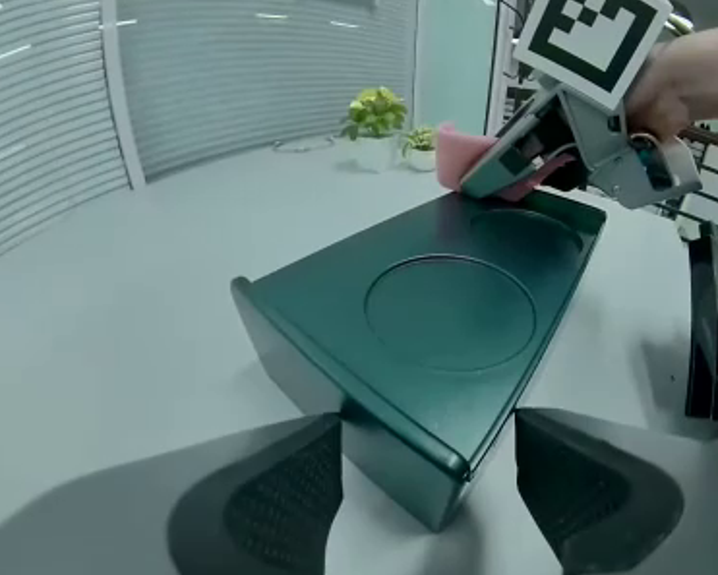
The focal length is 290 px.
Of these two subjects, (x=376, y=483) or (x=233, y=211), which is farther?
(x=233, y=211)

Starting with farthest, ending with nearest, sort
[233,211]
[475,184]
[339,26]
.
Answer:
[339,26], [233,211], [475,184]

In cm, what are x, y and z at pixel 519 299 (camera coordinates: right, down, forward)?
(6.5, 0.5, 10.8)

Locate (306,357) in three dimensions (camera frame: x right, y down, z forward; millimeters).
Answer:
(-21, 28, 117)

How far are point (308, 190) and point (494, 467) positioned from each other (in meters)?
0.45

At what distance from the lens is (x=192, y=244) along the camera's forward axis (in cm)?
34.5

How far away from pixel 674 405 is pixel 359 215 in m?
0.37

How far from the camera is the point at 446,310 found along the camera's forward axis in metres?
0.11

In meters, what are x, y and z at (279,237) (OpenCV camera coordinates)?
(-0.093, -0.058, 0.341)

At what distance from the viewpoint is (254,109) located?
73.4 cm

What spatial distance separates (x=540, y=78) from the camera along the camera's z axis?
0.12 m

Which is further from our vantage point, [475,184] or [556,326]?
[475,184]

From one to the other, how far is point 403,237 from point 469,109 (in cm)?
179.7

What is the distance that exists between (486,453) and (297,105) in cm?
97.5

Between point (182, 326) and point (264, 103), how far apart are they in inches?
29.82

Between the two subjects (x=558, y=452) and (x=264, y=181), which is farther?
(x=264, y=181)

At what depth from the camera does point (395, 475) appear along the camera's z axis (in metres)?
0.10

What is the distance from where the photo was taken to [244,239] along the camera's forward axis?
34.4cm

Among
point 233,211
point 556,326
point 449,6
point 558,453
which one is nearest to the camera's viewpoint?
point 558,453

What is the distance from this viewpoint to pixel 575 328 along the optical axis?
18.8 centimetres

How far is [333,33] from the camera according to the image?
0.75 meters

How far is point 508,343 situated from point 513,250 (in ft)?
0.18

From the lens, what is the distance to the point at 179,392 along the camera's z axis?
182 millimetres
